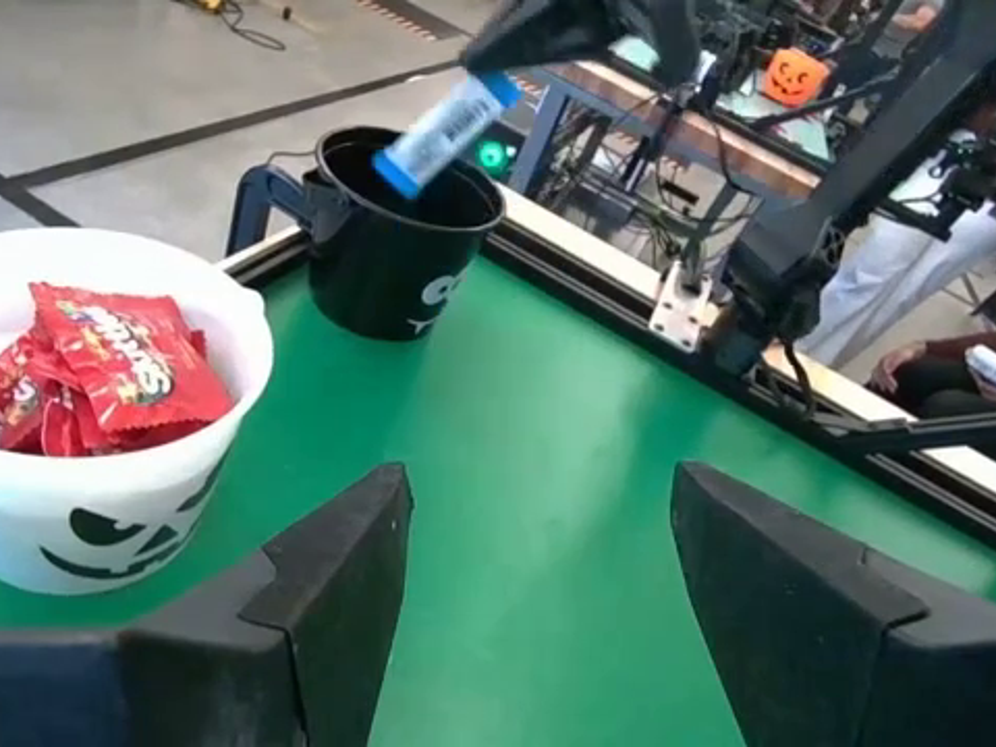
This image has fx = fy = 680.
Align with the white bucket at x=28, y=503: left or right?
left

Find the depth of the white bucket at x=28, y=503. Answer in centimeters. Leave out the unit.
24.6

how far is the white bucket at x=28, y=503 off the gripper line vertically in the hand cam
Answer in centimeters. Leave out the unit. Positive means down.
7.2

